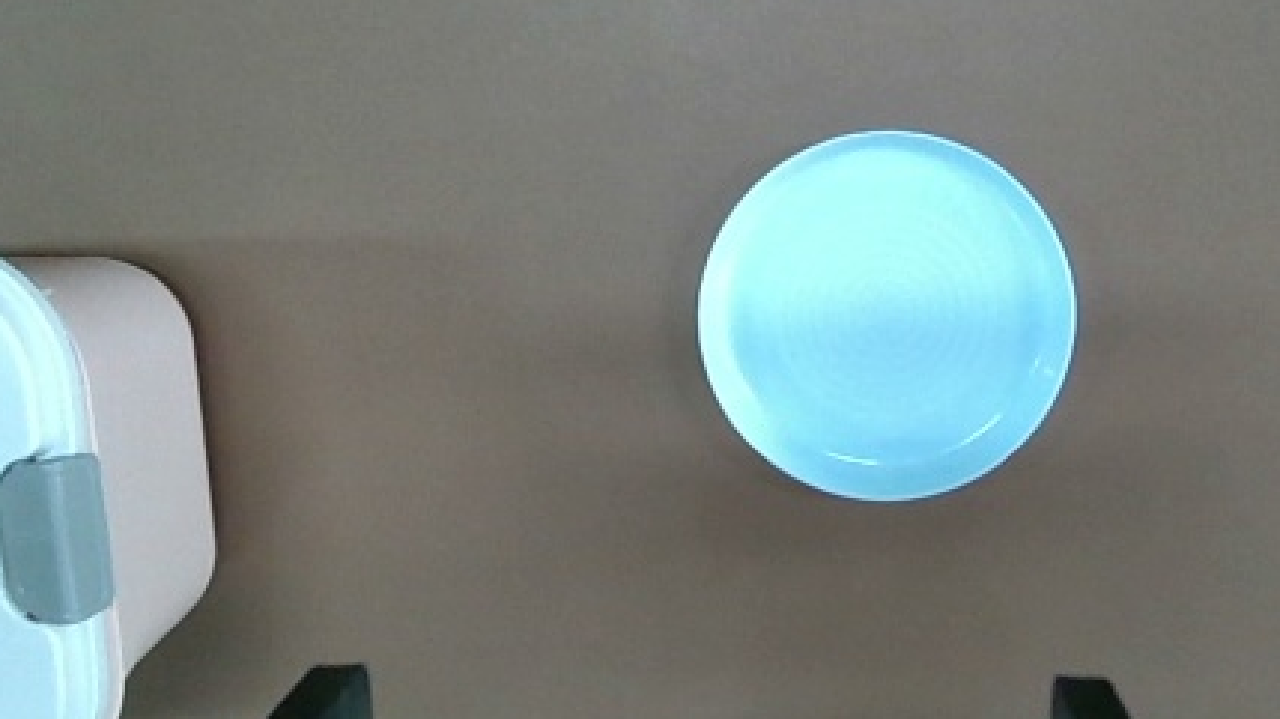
If the right half of the photo were blacked out, could you still see the light blue plate near [887, 314]?
No.
Suppose the photo fades out column by column, beginning on the right. Is the light blue plate near [887, 314] gone before the middle of the picture?
Yes.
